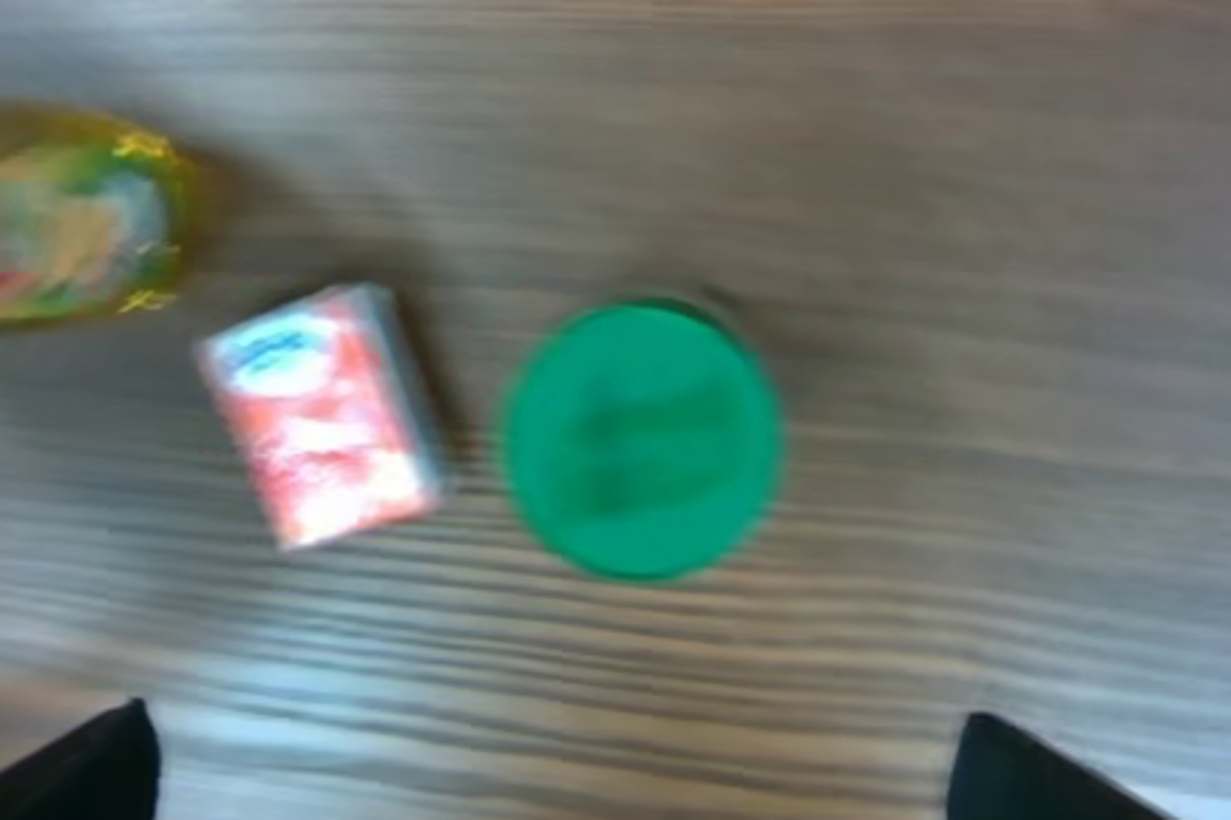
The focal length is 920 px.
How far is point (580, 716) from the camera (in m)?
0.321
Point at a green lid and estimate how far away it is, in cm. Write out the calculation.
Location: (639, 438)
Edges: (503, 439), (778, 439)
Span in pixels = 778 − 503 = 275 px
Physical span ≈ 6.3 cm
Depth = focal length × physical span ÷ span in pixels = 920 × 6.3 ÷ 275 = 21.1 cm
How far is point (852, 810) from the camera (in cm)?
31.0
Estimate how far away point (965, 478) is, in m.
0.281
